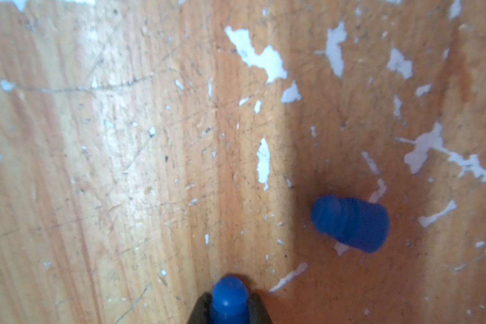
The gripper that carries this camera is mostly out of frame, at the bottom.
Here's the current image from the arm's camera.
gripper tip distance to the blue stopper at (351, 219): 5.8cm
